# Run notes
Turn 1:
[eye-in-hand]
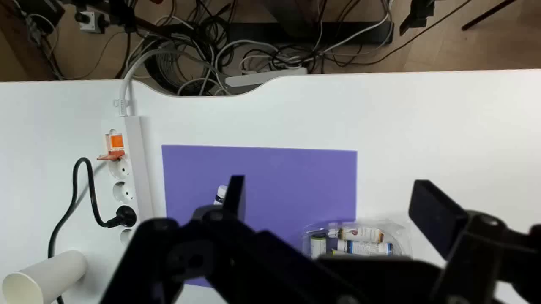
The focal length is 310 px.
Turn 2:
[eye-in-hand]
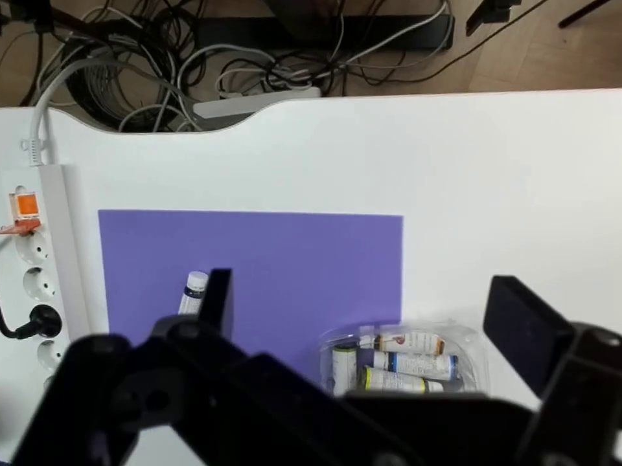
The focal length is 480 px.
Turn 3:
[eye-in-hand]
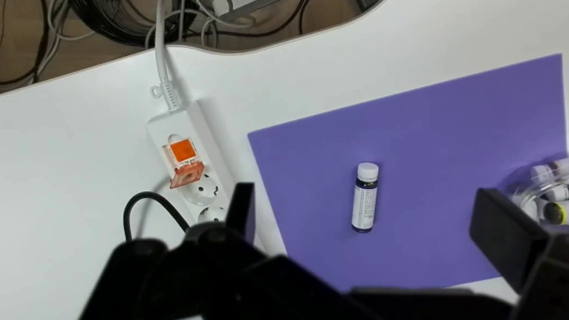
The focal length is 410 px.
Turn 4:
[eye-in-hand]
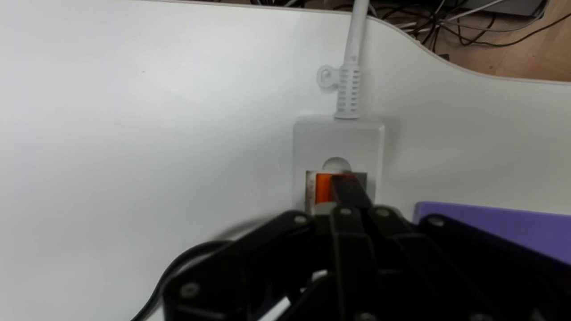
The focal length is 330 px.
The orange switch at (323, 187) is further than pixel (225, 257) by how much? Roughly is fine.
Subtracting the depth of pixel (225, 257) from that of the orange switch at (323, 187) gives 8 centimeters.
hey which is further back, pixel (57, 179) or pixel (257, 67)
Between pixel (57, 179) and pixel (257, 67), the more distant from the lens is pixel (57, 179).
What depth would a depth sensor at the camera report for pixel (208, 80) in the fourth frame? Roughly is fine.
Relative to the camera, pixel (208, 80) in the fourth frame sits at a depth of 21 centimeters.
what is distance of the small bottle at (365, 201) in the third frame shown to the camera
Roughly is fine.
The small bottle at (365, 201) in the third frame shown sits 45 centimeters from the camera.
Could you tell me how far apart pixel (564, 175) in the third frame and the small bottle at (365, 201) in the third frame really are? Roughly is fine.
Measured in 3D, the distance from pixel (564, 175) in the third frame to the small bottle at (365, 201) in the third frame is 21 centimeters.
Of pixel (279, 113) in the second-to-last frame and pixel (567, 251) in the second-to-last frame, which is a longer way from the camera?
Between pixel (279, 113) in the second-to-last frame and pixel (567, 251) in the second-to-last frame, the one lying at greater depth is pixel (279, 113) in the second-to-last frame.
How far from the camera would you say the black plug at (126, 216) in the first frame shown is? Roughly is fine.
Looking through the camera, the black plug at (126, 216) in the first frame shown is about 53 centimeters away.
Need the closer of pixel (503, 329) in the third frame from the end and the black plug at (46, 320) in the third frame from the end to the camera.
Of pixel (503, 329) in the third frame from the end and the black plug at (46, 320) in the third frame from the end, the camera is closer to pixel (503, 329) in the third frame from the end.
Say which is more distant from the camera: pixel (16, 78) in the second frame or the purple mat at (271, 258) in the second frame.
Depth comparison of pixel (16, 78) in the second frame and the purple mat at (271, 258) in the second frame: the farther is pixel (16, 78) in the second frame.
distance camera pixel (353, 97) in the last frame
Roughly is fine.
Pixel (353, 97) in the last frame lies at roughly 18 centimeters from the camera.
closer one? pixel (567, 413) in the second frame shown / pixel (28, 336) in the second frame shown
Of pixel (567, 413) in the second frame shown and pixel (28, 336) in the second frame shown, the camera is closer to pixel (567, 413) in the second frame shown.
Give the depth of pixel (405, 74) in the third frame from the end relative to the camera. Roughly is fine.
The distance from the camera to pixel (405, 74) in the third frame from the end is 117 centimeters.
